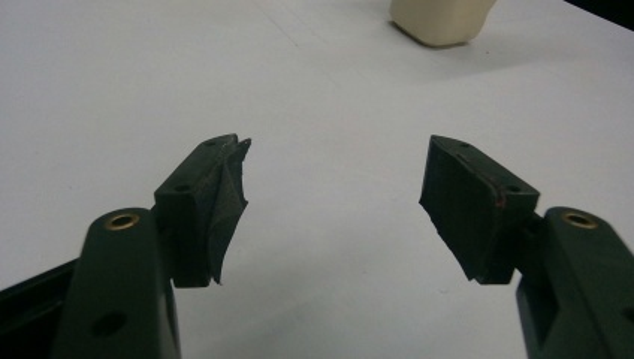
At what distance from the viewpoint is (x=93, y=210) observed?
14.8 centimetres

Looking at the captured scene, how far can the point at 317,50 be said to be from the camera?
0.29m

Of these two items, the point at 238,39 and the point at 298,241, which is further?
the point at 238,39

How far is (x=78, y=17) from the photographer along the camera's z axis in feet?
0.88

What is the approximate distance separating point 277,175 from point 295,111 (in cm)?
6.3

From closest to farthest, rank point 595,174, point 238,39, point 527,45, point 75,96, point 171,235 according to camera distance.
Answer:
point 171,235
point 75,96
point 595,174
point 238,39
point 527,45

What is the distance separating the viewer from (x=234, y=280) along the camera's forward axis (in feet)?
0.45

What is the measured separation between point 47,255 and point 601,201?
30.6cm

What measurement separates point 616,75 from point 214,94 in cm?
42.8

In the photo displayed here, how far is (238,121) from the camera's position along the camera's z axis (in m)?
0.21

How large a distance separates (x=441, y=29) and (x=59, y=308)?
34.4 centimetres

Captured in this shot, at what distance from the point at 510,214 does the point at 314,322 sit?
0.09 m

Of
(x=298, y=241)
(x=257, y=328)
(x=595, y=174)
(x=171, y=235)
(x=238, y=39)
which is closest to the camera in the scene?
(x=171, y=235)

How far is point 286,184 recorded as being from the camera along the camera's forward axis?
0.18 m

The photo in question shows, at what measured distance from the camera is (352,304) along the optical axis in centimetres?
13.7

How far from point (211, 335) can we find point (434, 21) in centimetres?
31.7

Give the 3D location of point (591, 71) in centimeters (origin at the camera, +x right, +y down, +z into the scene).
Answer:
(30.4, -11.9, 35.4)

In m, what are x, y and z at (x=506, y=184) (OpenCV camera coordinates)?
(0.047, 0.001, 0.079)

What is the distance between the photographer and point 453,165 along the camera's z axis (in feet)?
0.31

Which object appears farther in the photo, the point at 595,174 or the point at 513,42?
the point at 513,42

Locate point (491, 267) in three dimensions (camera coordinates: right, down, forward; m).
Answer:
(0.045, 0.022, 0.082)

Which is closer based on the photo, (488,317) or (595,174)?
(488,317)

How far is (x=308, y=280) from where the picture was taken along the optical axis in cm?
14.1
